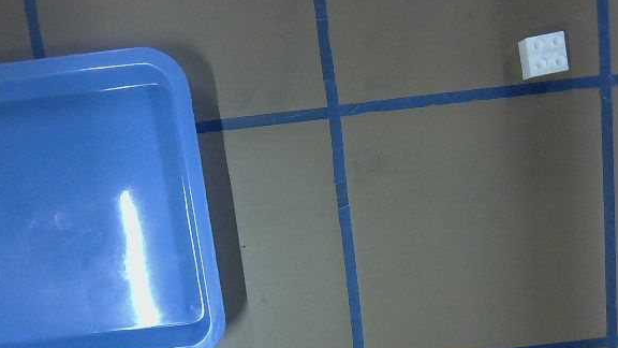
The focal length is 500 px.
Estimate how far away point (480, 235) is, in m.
0.45
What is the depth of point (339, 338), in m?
0.47
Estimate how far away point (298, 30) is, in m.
0.42
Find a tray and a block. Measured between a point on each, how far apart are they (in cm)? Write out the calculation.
Tray: pixel (107, 273), depth ~ 45.3 cm
Block: pixel (544, 52), depth ~ 41.0 cm
Difference in the image plane ~ 42.3 cm
Depth difference = 45.3 - 41.0 = 4.3 cm
Total distance = sqrt(difference in the image plane**2 + depth difference**2) = sqrt(42.3**2 + 4.3**2) = 42.5 cm
